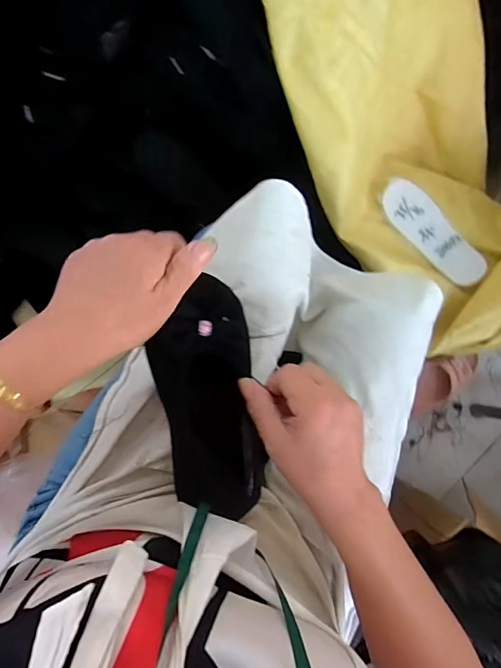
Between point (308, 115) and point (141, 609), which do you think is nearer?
point (141, 609)

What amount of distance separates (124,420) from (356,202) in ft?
1.51

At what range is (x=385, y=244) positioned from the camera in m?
0.64

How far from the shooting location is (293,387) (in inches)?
13.18

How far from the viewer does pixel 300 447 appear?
12.81 inches

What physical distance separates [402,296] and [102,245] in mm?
309

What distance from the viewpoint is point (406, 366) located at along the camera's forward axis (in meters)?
0.46

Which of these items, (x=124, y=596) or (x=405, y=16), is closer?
(x=124, y=596)

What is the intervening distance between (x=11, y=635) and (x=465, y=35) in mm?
879

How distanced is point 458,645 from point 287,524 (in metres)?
0.17

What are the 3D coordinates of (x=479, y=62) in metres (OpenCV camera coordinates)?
(0.358, -0.423, 0.682)

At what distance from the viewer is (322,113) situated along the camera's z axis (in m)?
0.56

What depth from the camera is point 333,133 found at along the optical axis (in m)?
0.57

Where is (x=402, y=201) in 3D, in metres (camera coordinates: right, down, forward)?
(0.237, -0.205, 0.673)

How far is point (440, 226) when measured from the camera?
0.66 m

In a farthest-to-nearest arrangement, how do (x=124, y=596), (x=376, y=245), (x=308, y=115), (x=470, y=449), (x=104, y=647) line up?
1. (x=470, y=449)
2. (x=376, y=245)
3. (x=308, y=115)
4. (x=124, y=596)
5. (x=104, y=647)

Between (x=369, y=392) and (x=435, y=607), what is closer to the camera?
(x=435, y=607)

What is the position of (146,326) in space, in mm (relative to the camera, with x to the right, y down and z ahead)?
(-73, -5, 304)

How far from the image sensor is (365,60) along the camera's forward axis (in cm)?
59.3

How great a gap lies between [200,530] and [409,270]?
47.0 centimetres

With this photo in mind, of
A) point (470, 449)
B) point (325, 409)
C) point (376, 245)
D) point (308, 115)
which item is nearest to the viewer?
point (325, 409)

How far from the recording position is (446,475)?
36.31 inches

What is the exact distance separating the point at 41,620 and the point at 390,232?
62.6cm
